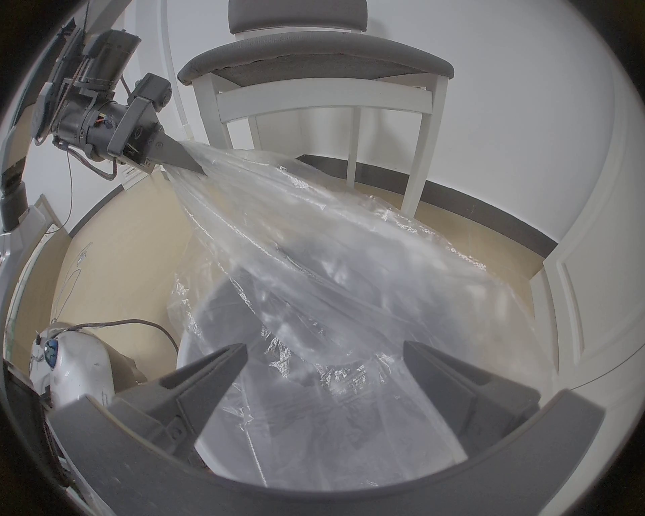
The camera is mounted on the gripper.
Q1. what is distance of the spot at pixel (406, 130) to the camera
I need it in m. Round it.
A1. From the viewpoint of this photo, the spot at pixel (406, 130) is 0.50 m away.

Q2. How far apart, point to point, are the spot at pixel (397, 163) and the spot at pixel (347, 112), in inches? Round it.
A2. The estimated distance from the spot at pixel (347, 112) to the spot at pixel (397, 163) is 11 in.

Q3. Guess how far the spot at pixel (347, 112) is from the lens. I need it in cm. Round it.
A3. The spot at pixel (347, 112) has a depth from the camera of 56 cm.

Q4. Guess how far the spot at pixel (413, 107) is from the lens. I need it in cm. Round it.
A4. From the viewpoint of this photo, the spot at pixel (413, 107) is 19 cm away.

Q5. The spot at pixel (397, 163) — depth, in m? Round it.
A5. The estimated depth of the spot at pixel (397, 163) from the camera is 0.61 m.

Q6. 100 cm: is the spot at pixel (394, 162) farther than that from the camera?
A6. No.

